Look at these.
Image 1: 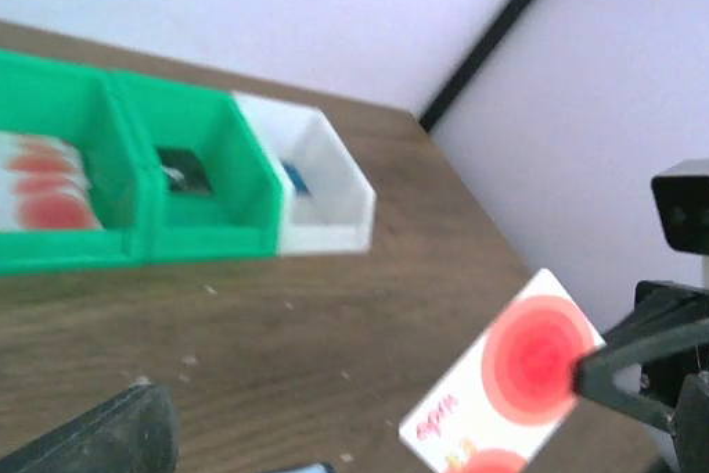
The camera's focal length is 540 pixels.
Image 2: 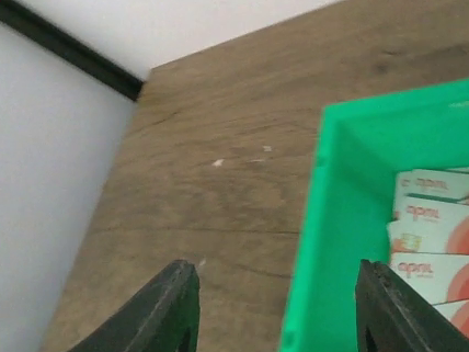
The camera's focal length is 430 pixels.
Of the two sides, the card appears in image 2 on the right.
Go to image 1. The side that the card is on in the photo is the right.
